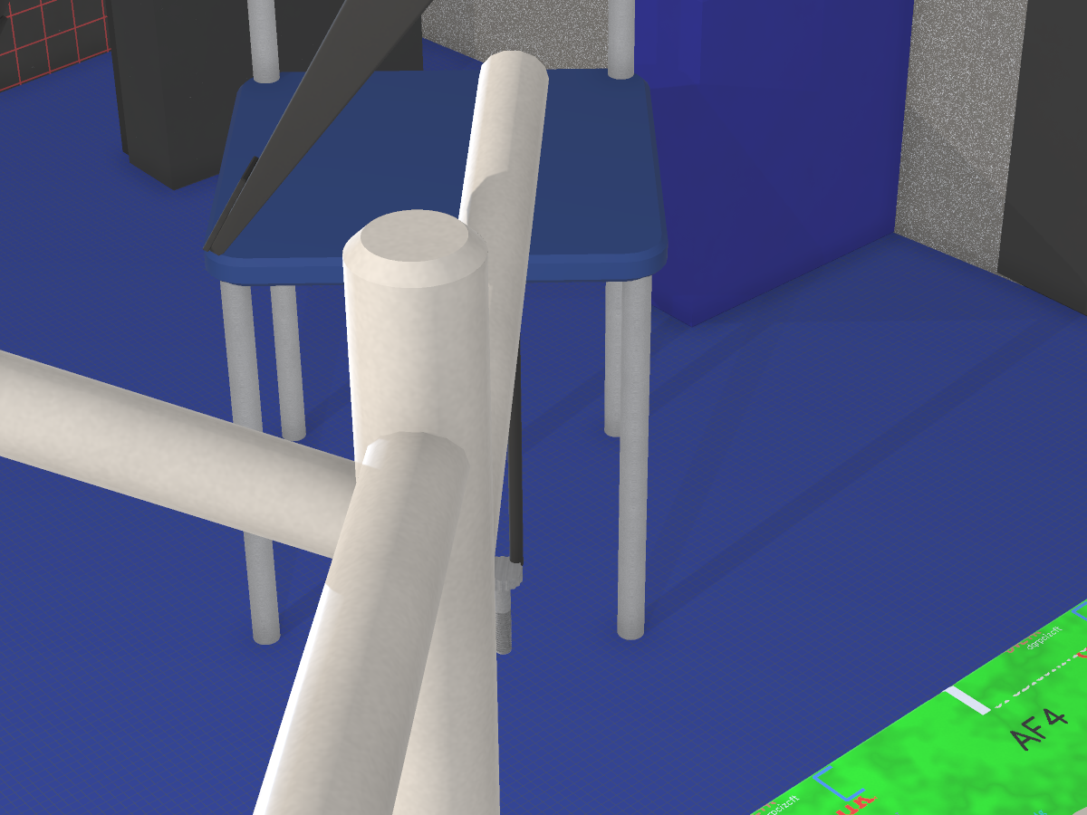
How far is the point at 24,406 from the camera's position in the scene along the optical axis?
0.855 ft

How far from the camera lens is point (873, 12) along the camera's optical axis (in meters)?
2.947

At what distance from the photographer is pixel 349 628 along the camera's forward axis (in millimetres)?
219

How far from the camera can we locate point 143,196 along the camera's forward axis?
10.755 ft

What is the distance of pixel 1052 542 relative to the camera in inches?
101.78

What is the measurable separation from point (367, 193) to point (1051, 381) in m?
0.985

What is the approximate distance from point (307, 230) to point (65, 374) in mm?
1988

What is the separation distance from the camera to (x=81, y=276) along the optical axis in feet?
10.144

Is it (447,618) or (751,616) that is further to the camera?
(751,616)

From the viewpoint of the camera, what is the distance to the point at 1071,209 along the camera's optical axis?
2.940 m

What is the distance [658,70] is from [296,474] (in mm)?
2608

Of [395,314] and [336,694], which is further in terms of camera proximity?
[395,314]

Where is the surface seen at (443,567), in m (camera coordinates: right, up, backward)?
(-0.010, -0.016, -0.238)

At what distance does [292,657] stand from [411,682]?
88.00 inches

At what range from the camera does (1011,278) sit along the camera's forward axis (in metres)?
3.063

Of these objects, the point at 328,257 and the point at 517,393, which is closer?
the point at 517,393

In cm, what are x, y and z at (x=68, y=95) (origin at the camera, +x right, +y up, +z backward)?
(-71.7, 47.1, -355.3)

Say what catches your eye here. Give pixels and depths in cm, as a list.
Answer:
- bolt [504,584]: 40.2 cm
